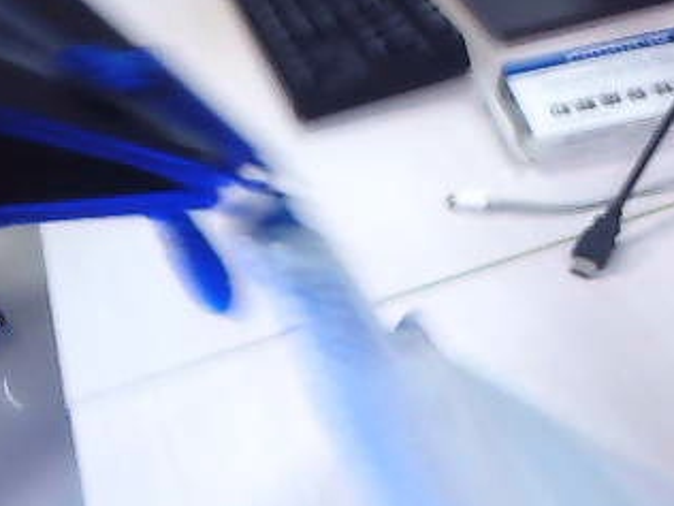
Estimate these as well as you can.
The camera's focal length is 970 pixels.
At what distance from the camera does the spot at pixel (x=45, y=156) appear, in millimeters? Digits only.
149
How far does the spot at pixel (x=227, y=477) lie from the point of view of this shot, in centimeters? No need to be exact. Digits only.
48
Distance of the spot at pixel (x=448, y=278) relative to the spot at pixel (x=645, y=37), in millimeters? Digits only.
260
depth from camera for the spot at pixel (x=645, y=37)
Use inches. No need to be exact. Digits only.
27
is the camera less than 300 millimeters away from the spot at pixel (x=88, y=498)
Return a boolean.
false
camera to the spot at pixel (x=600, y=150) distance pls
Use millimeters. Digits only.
636
